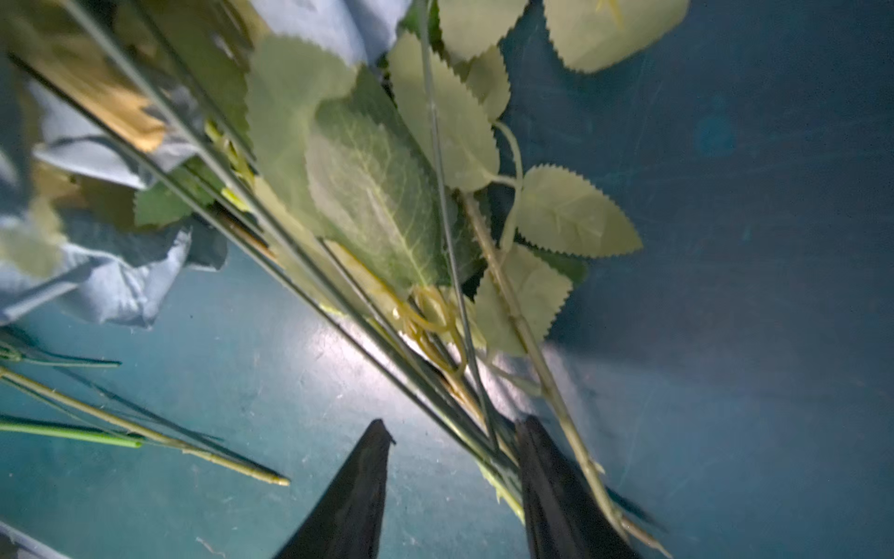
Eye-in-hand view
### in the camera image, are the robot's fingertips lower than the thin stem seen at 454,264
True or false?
true

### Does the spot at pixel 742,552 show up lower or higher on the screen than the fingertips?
lower

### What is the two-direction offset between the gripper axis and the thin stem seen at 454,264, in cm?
right: 0.1 cm; up: 4.5 cm

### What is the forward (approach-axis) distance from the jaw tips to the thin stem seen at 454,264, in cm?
2.3 cm

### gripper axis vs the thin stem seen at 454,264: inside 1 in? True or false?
false

